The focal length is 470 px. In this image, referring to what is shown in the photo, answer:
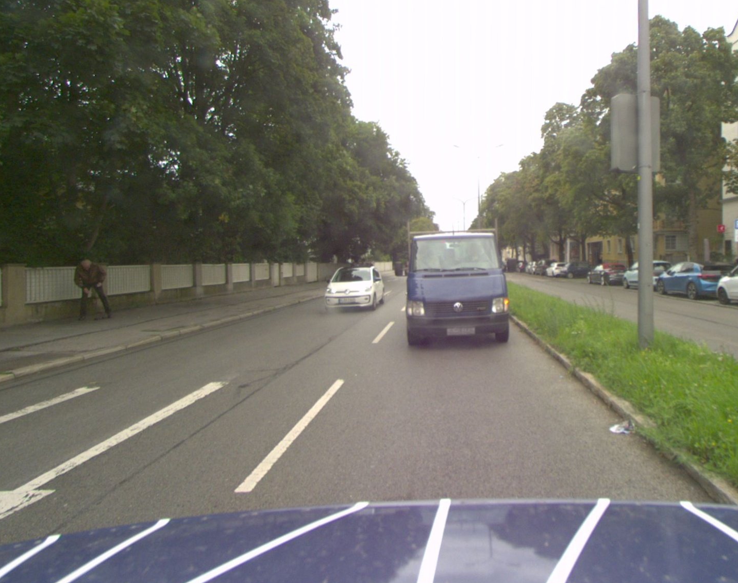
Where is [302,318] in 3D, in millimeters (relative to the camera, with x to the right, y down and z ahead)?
(-1967, 823, 15728)

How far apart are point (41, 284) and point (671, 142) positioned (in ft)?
97.4

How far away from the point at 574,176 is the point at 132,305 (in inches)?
1061

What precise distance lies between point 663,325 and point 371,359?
764 centimetres

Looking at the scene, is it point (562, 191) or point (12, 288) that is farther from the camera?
point (562, 191)

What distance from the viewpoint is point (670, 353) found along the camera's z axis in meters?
5.64

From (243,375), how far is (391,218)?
42565 mm

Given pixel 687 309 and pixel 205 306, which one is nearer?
pixel 687 309

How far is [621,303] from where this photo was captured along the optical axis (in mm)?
16792

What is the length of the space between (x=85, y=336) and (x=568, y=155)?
3030 centimetres

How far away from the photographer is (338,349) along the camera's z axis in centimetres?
953

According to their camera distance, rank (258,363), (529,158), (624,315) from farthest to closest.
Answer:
(529,158)
(624,315)
(258,363)

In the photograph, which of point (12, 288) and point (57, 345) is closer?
point (57, 345)

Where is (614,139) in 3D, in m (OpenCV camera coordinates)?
(3.17, -1.94, 5.48)

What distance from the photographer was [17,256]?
1298 centimetres

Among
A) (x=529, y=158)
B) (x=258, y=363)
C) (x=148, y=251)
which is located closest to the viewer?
(x=258, y=363)

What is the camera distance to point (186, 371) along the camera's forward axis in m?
8.43

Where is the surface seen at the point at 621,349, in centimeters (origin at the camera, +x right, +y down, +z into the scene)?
(346, 80, 596)

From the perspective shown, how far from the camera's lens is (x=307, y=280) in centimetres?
3576

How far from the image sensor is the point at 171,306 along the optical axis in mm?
18906

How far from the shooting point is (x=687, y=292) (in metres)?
17.1

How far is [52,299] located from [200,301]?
686 cm

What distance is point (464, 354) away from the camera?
8.33 metres
